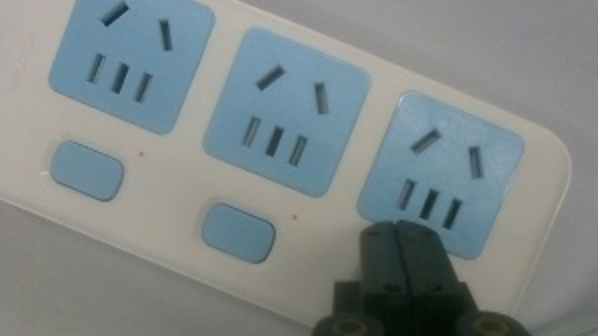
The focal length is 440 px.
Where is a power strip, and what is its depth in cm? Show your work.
Location: (263, 159)
Opposite edges: (179, 271), (283, 20)
Apparent span = sqrt((283 - 179)**2 + (271 - 20)**2) = 272 px
True span ~ 6.8 cm
Distance = focal length * true span / apparent span = 440 * 6.8 / 272 = 11.0 cm
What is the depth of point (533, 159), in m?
0.11
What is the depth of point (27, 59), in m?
0.11
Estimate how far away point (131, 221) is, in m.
0.11
